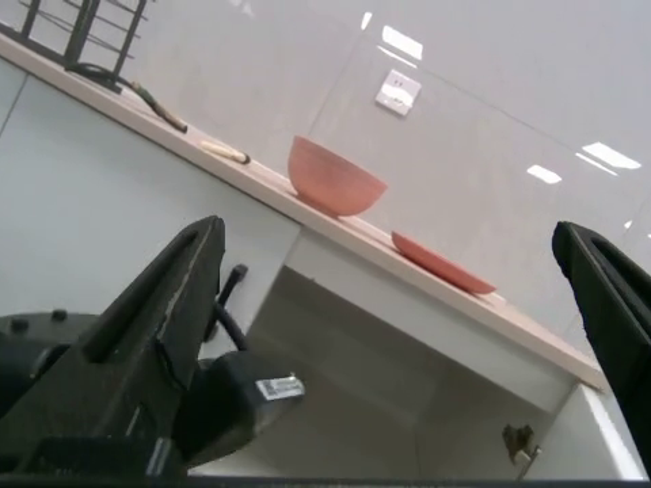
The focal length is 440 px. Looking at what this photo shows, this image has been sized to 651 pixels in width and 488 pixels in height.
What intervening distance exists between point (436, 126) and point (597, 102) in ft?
1.249

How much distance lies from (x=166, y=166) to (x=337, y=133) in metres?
0.631

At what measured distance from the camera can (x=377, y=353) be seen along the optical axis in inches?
41.60

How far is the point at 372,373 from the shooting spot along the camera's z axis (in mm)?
1064

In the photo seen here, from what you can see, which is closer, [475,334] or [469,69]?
[475,334]

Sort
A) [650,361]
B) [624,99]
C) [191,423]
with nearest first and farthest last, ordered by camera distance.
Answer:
1. [650,361]
2. [191,423]
3. [624,99]

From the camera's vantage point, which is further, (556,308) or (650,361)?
(556,308)

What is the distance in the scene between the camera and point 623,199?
100.8cm

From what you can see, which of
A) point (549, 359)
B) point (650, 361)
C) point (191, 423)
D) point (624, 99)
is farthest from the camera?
point (624, 99)

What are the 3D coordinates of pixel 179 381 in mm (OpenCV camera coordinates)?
(-30, 28, 94)

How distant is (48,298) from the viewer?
0.597m

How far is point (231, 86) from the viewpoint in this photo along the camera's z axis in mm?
1152

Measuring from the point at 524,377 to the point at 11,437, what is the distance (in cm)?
53.7

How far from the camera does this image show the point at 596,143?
100.8 centimetres

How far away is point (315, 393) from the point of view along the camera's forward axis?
976mm

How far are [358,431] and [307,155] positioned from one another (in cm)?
60.8

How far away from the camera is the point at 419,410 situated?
3.428ft

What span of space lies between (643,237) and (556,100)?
15.30 inches

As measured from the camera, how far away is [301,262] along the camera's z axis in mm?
534

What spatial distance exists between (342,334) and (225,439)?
0.911 m

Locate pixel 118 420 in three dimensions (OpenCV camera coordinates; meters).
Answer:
(-0.032, 0.027, 0.072)

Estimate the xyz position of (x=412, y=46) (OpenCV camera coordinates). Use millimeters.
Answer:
(215, -481, 1066)
